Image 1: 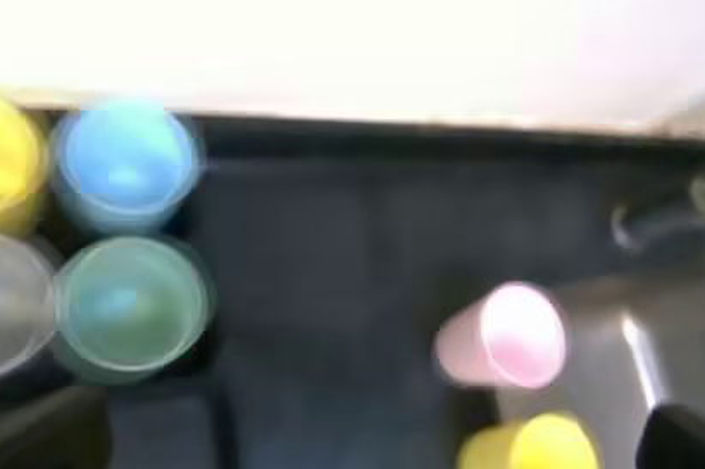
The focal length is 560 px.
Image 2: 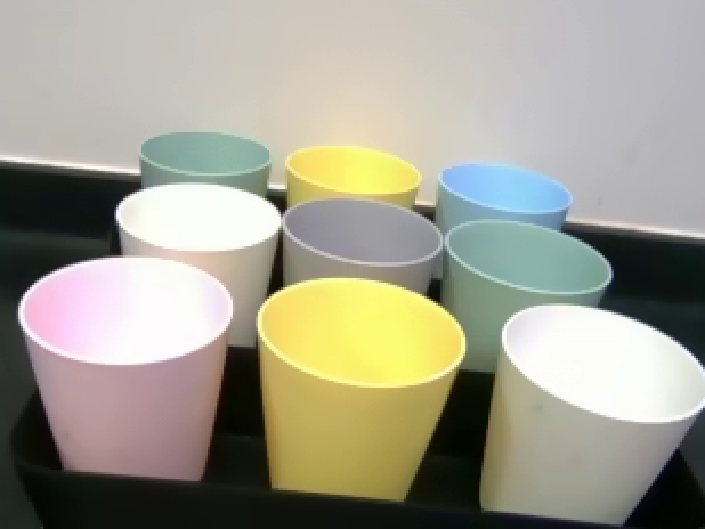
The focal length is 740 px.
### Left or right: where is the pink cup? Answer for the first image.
right

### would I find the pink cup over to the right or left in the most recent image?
left

